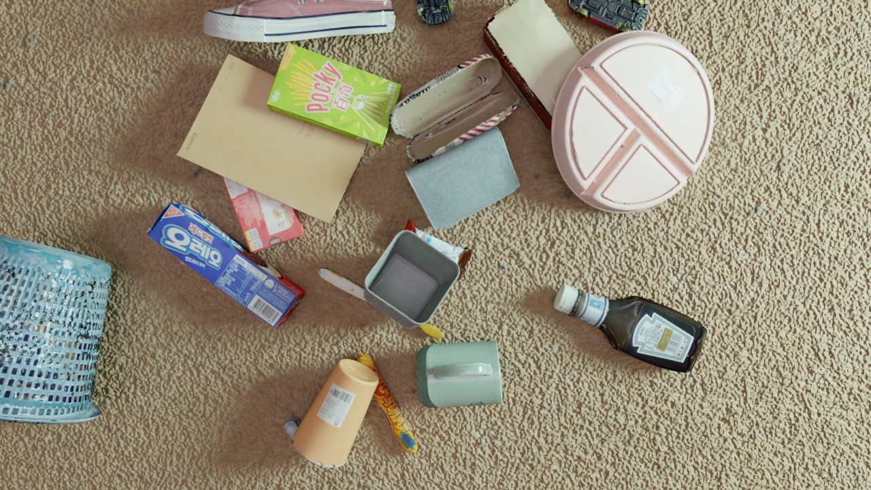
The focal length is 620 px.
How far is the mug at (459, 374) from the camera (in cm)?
80.0
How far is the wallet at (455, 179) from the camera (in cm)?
81.0
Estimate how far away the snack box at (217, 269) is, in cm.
82.4
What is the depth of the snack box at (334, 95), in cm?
81.3
